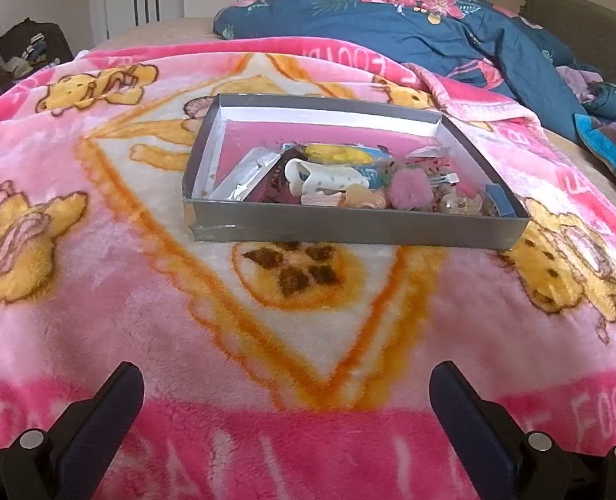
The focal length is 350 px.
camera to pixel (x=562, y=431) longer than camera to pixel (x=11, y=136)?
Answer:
no
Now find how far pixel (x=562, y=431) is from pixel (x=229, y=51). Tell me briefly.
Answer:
It's about 74.9 centimeters.
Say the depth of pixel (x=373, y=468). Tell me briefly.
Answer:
That's 15.5 centimeters.
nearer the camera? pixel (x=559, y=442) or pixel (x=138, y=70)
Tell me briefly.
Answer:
It's pixel (x=559, y=442).
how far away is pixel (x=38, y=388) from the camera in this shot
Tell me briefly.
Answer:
The camera is 14.0 centimeters from pixel (x=38, y=388).
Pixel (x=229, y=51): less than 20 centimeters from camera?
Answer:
no
